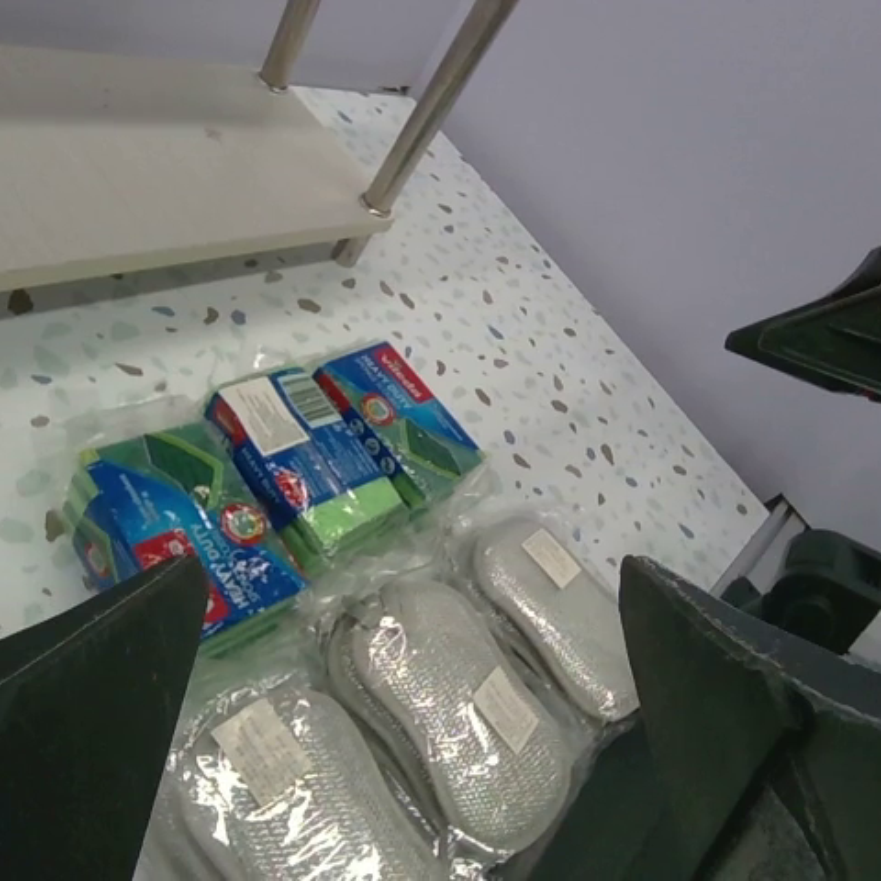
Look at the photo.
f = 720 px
From the end effector fingertips to the barcode-up pack at <329, 500> it is twenty-seven centimetres.
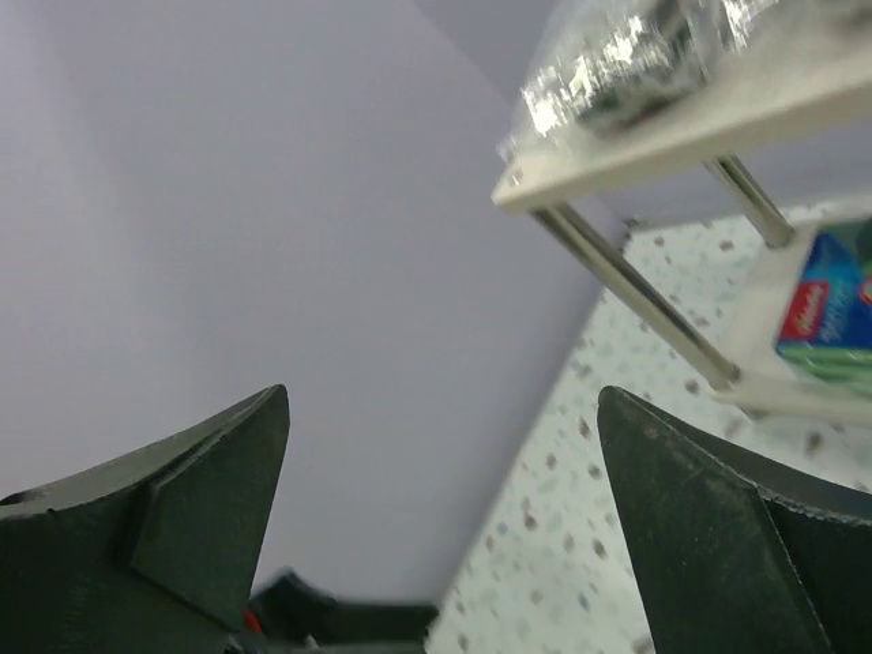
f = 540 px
From the end effector fingertips to the metal shelf leg at <559, 218> it is twenty-seven centimetres.
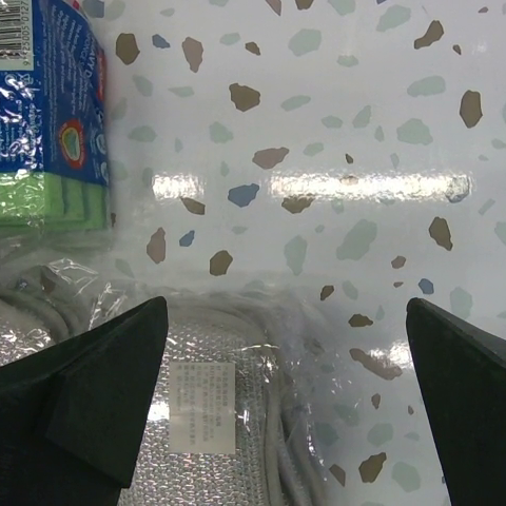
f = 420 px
From the end effector fingertips to the green-and-blue sponge pack at <26, 168> it is fourteen centimetres.
